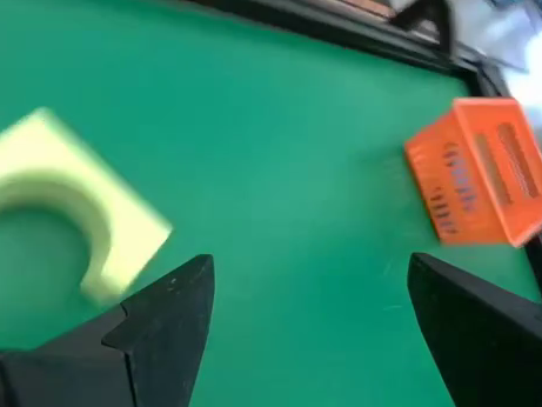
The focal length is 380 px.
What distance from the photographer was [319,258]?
22.1cm

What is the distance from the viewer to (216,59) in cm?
21.7

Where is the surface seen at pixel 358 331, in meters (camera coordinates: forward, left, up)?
(0.223, -0.051, -0.075)

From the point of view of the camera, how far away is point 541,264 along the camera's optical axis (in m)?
0.41

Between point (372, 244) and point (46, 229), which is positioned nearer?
point (46, 229)

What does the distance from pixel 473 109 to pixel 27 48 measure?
29.3 cm

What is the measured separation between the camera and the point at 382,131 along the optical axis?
298 millimetres

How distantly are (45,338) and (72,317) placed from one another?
0.01 meters

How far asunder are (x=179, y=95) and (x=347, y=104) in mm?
135

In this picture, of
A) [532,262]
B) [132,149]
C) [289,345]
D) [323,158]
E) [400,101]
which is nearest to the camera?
[132,149]

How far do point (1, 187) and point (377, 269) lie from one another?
0.21 m

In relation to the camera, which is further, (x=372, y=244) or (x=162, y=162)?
(x=372, y=244)

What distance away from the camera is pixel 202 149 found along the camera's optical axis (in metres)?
0.19

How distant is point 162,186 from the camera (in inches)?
6.89

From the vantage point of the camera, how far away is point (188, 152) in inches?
7.41

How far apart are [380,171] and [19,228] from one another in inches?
8.96

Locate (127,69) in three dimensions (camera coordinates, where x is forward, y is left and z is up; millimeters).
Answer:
(181, 68, 63)

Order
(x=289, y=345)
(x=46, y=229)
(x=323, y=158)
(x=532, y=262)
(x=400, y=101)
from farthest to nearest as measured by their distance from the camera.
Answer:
(x=532, y=262) > (x=400, y=101) > (x=323, y=158) > (x=289, y=345) > (x=46, y=229)

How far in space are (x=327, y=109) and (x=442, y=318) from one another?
0.20 metres

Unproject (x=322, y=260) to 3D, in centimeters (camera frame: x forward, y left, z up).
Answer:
(22.2, -3.0, -3.3)

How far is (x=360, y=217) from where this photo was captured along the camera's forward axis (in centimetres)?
25.3

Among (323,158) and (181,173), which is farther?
(323,158)

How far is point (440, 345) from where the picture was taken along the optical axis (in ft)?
0.29
